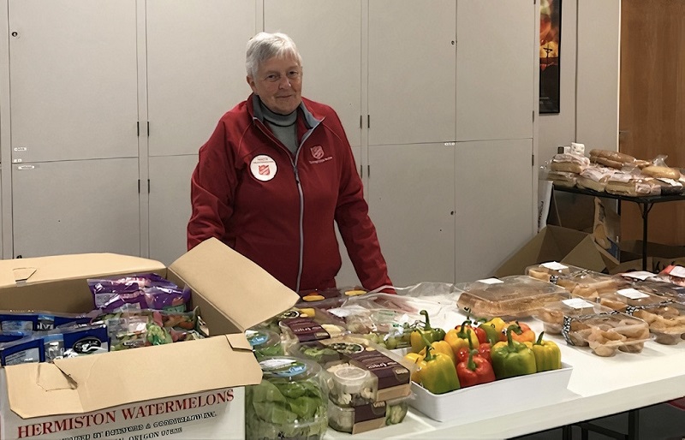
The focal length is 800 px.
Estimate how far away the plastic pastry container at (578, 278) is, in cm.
265.6
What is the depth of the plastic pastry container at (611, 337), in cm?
216.8
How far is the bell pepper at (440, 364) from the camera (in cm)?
170.4
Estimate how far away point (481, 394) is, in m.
1.729
